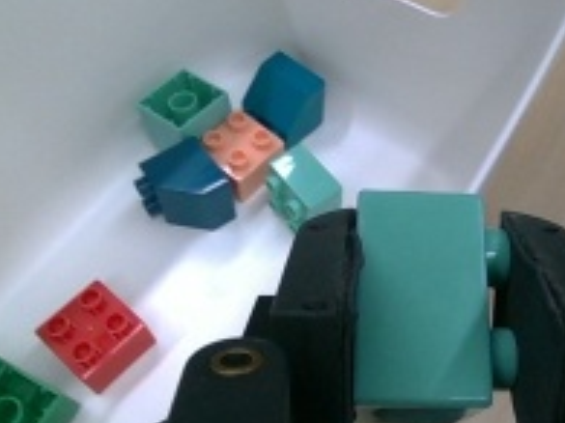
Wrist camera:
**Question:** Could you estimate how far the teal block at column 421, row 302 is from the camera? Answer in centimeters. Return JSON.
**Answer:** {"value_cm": 8.1}

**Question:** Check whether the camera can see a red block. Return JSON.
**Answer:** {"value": true}

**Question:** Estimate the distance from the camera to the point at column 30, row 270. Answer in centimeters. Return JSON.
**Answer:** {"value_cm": 30.1}

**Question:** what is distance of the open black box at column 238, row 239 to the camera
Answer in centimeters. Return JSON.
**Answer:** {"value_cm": null}

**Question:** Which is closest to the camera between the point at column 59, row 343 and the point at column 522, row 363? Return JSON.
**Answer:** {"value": "point at column 522, row 363"}

